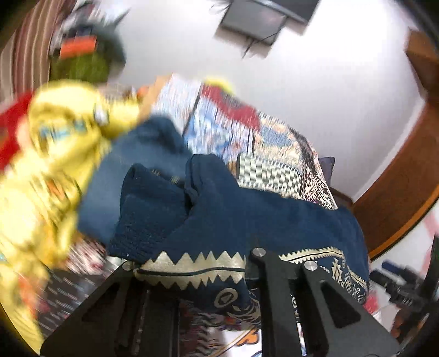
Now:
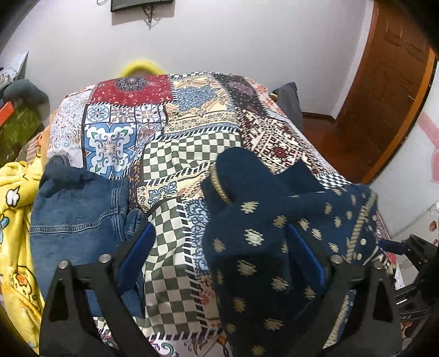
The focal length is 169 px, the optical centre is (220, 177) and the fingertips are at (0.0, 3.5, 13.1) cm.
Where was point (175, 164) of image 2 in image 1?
[264, 178]
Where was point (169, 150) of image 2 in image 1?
[259, 167]
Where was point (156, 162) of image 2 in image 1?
[249, 170]
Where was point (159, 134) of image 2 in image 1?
[251, 152]
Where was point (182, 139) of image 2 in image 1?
[268, 164]
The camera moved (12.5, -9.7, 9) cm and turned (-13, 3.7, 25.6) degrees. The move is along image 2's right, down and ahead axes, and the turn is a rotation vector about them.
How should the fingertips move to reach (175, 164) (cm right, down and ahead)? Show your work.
In image 1: (264, 178)
Lens distortion: small
With the camera's turn undone = (264, 178) rotated by (13, -3.7, -25.6) degrees = (242, 123)
Parallax in x = 242 - 175 = 67 px
Pixels from centre = 242 - 220 = 22 px
Depth = (focal length * move right - pixels from centre * move ahead) / parallax = (169 * 12.5 - 22 * 9) / 67 = (2112.5 - 198) / 67 = 1914.5 / 67 = 28.6 cm
Right of the camera = (x - centre x) * depth / focal length = (175 - 220) * 28.6 / 169 = -7.6 cm
Down from the camera = (y - centre y) * depth / focal length = (164 - 177) * 28.6 / 169 = -2.2 cm
Offset = (right, down, depth) - fingertips = (-7.6, -2.2, 28.6) - (0.0, 3.5, 13.1) = (-7.6, -5.7, 15.5) cm
Would closing now pinch that exact spot? no
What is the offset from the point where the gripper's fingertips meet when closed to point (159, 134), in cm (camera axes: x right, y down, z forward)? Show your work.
In image 1: (251, 152)
Lens distortion: too large to triangulate
Depth: about 33.1 cm
Right of the camera: about -12.7 cm
Down from the camera: about -8.9 cm
Offset = (right, down, depth) - fingertips = (-12.7, -8.9, 33.1) - (0.0, 3.5, 13.1) = (-12.7, -12.4, 20.0) cm
Would closing now pinch that exact spot? no
